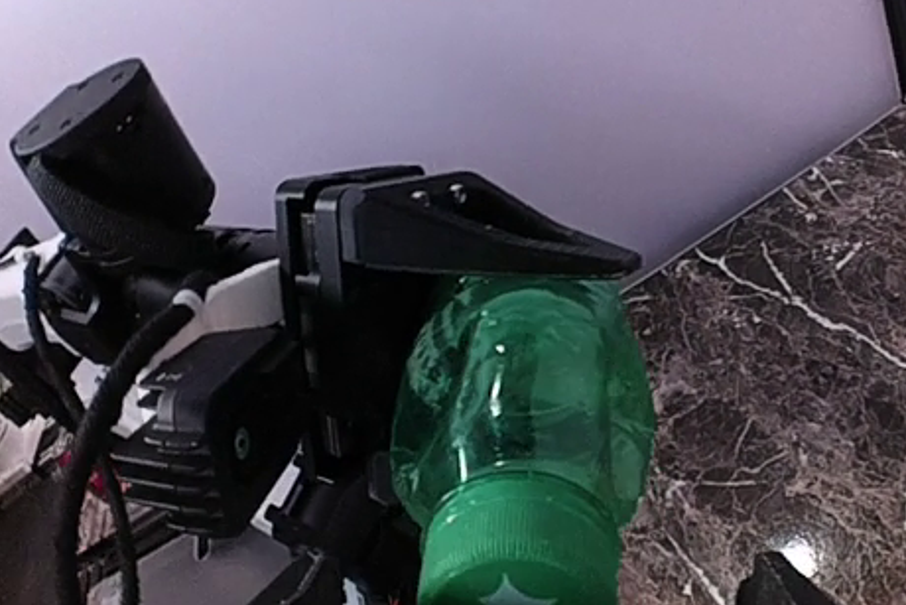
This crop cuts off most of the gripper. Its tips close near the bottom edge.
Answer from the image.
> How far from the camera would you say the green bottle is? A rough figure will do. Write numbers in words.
Three inches
